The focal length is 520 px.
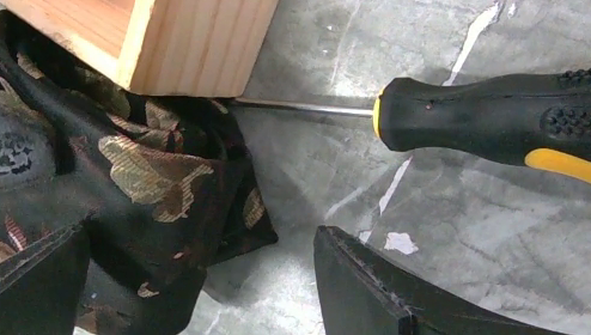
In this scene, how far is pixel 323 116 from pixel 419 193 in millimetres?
35

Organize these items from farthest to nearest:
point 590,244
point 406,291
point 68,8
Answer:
point 68,8 → point 590,244 → point 406,291

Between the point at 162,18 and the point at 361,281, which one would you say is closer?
the point at 361,281

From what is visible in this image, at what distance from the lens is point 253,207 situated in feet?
0.524

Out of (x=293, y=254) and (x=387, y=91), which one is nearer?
(x=387, y=91)

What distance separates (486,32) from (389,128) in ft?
0.106

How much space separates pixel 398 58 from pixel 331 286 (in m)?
0.062

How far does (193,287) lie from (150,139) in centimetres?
4.5

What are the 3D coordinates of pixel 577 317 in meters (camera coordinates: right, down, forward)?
(0.062, 0.034, 0.125)

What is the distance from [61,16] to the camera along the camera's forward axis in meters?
0.150

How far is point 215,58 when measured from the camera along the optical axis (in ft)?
0.488

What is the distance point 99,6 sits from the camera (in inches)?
7.17

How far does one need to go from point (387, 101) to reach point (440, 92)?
12 mm

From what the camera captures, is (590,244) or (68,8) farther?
(68,8)

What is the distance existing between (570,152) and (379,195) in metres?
0.053

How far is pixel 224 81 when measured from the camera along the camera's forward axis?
15.7 cm

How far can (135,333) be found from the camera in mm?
143

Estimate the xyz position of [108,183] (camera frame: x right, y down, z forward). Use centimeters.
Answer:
(-4.8, 0.4, 12.7)

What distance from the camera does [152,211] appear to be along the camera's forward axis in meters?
0.127

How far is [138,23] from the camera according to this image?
0.123m

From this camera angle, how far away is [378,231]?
148 mm

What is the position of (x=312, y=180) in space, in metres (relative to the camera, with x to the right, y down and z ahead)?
(0.005, 0.004, 0.158)

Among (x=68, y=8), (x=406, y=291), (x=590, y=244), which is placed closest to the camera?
(x=406, y=291)
